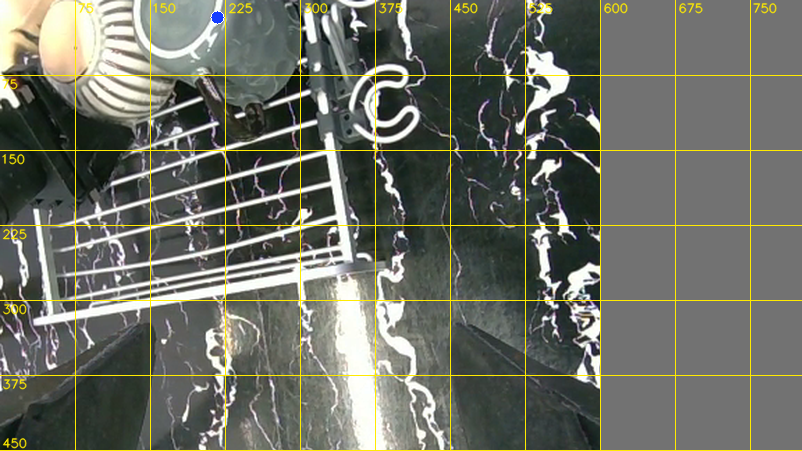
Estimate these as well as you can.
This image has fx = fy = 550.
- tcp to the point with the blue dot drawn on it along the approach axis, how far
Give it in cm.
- Approx. 24.7 centimeters
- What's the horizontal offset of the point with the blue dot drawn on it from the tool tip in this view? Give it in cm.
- Left by 5.1 centimeters
